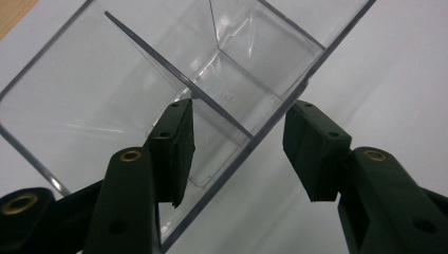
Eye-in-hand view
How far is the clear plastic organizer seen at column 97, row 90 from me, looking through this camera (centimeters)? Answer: About 17.9 cm
